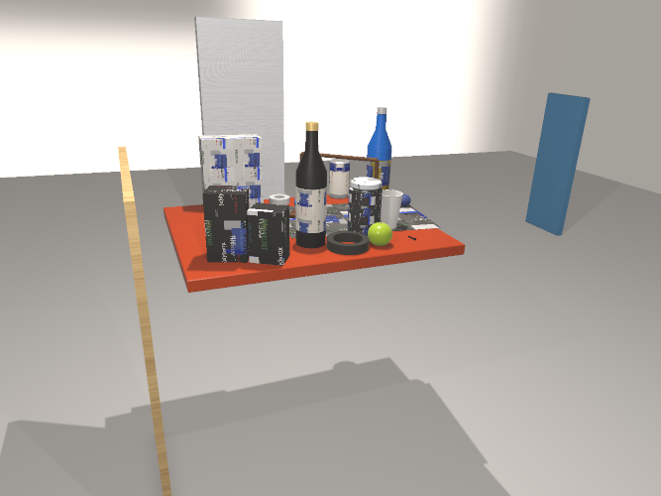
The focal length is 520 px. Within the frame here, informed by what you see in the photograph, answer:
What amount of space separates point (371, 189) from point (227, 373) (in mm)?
1250

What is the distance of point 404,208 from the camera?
1.632m

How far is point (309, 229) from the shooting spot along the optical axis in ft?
4.200

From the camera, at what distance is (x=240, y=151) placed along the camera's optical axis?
150.9 centimetres

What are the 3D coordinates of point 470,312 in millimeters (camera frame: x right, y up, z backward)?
(751, -348, -2761)

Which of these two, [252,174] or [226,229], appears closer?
[226,229]

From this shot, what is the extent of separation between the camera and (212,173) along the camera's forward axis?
1.504 metres

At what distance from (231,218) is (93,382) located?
4.496 feet

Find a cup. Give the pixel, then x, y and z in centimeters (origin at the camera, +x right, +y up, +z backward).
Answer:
(390, 207), at (16.5, 11.0, -141.5)

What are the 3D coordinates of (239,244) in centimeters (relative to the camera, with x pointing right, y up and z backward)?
(-20.7, 0.8, -118.7)

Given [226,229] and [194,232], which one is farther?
[194,232]

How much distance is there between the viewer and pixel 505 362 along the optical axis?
91.64 inches

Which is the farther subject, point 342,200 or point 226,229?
point 342,200

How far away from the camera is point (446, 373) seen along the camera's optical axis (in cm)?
224.0

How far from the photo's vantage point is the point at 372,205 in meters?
1.323

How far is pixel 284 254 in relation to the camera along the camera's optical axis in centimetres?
119.9

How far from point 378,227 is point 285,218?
0.820ft

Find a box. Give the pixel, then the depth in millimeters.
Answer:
(226, 223), 1168 millimeters

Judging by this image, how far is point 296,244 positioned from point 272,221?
17.6cm
